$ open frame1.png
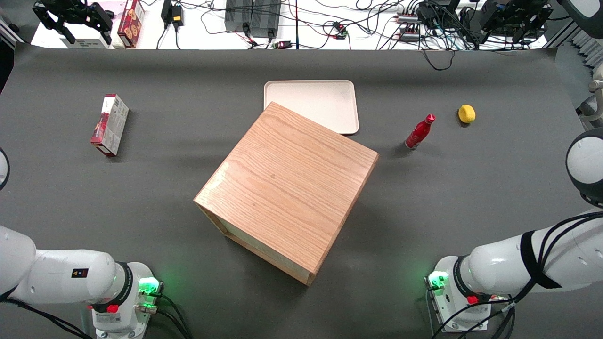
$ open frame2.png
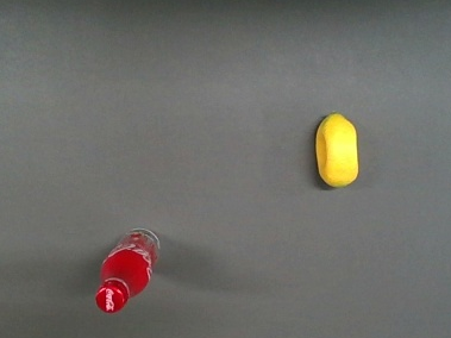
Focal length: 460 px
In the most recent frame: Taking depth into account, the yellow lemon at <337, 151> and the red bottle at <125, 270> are 0.275 meters apart.
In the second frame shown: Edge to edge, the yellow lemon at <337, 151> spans 0.052 meters.
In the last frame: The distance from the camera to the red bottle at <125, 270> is 0.457 meters.
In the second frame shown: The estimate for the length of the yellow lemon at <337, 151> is 0.089 meters.
